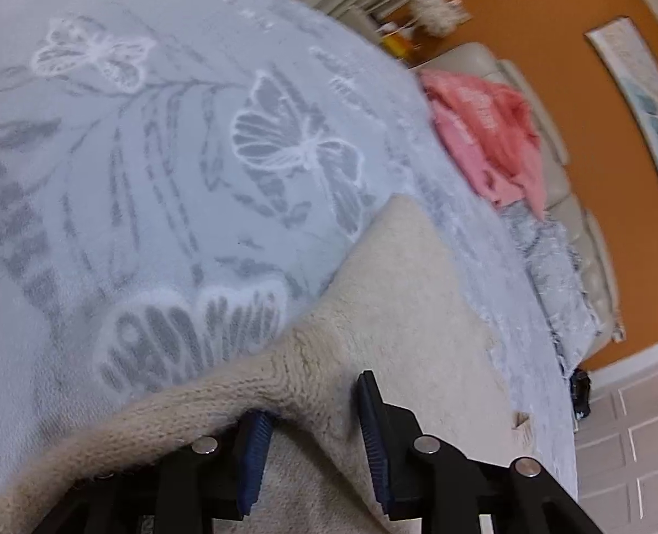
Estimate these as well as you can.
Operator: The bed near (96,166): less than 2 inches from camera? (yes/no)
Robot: no
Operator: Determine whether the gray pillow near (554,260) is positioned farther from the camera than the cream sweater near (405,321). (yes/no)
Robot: yes
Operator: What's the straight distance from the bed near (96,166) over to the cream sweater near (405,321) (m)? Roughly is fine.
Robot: 0.17 meters
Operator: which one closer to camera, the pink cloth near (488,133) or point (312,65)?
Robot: point (312,65)
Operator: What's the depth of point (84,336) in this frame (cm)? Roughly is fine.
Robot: 7 centimeters
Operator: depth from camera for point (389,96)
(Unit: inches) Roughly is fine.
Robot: 21 inches
